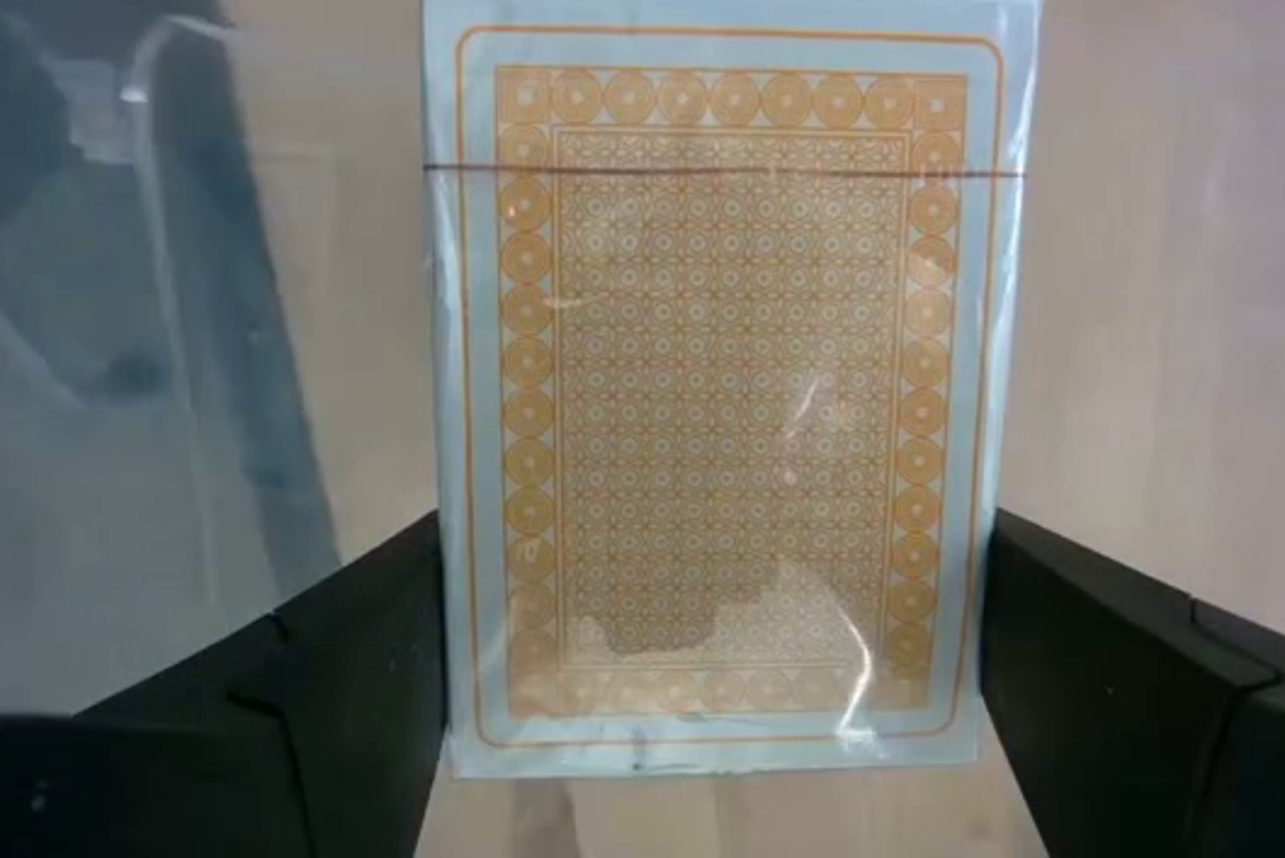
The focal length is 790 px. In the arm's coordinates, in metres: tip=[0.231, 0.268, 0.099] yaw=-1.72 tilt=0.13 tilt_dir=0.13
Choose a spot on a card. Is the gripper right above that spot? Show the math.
Card: pixel (727, 397)
Where the gripper would land: (724, 549)
Gap right in the picture: about -0.002 m
Gap up in the picture: about 0.025 m
Picture right, in the arm's axes = (cos(yaw), sin(yaw)) = (cos(-1.72), sin(-1.72)) = (-0.149, -0.989)
Picture up, in the arm's axes = (-sin(yaw), cos(yaw)) = (0.989, -0.149)
Move = gap right * picture right + gap up * picture up = -0.002 * (-0.149, -0.989) + 0.025 * (0.989, -0.149) = (0.025, -0.002) m
Target = tip + move = (0.231, 0.268) + (0.025, -0.002) = (0.256, 0.266) m
Length of the move = sqrt(0.025^2 + (-0.002)^2) = 0.025 m
Lined up (within 0.02 m)? 0.025 >= 0.02, so no
